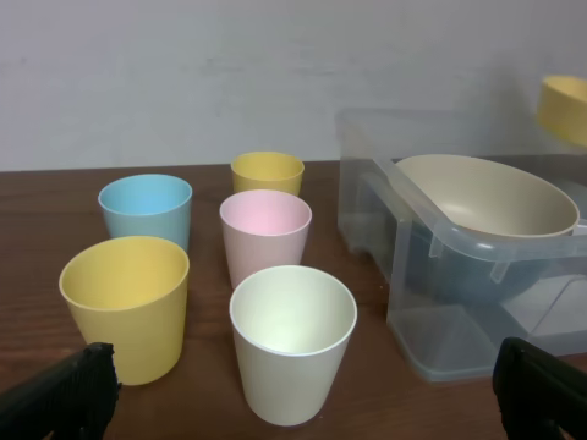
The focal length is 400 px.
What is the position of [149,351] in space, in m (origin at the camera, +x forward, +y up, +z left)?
(0.263, -0.087, 0.095)

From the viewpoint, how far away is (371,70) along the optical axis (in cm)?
58.5

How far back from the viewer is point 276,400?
0.808 ft

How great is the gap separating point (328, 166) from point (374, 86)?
142 millimetres

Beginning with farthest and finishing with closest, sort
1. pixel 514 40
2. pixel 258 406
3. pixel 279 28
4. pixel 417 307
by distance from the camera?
pixel 514 40 → pixel 279 28 → pixel 417 307 → pixel 258 406

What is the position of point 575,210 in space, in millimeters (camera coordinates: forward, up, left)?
(331, 8, -238)

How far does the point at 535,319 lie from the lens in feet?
0.92

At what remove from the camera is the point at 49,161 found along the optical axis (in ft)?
1.84

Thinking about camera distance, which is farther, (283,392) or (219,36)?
(219,36)

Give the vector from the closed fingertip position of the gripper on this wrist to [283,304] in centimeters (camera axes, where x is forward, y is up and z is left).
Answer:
(18.9, -2.7, 0.7)

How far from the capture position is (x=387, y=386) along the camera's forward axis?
0.30 m

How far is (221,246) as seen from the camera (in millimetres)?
441

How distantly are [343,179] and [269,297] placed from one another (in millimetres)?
198

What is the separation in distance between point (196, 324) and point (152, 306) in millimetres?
105

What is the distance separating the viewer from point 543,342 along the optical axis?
0.31 meters

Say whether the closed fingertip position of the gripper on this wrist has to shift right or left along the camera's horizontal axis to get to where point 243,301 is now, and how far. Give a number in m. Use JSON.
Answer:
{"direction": "left", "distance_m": 0.032}

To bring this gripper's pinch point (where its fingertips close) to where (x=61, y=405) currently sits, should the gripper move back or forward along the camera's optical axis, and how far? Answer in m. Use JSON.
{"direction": "back", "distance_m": 0.020}

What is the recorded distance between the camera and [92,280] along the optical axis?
0.28m

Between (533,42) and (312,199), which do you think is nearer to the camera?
(312,199)

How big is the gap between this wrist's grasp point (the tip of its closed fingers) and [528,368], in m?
0.05

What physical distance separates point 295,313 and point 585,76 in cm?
70.1

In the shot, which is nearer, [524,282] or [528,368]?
[528,368]

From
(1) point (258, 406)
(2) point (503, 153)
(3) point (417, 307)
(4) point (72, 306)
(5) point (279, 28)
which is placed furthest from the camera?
(5) point (279, 28)

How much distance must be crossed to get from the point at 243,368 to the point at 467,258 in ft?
0.49

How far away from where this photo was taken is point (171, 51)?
517mm

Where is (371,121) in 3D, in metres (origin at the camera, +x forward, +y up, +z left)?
(0.425, 0.105, -0.083)

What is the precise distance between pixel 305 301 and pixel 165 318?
0.309 feet
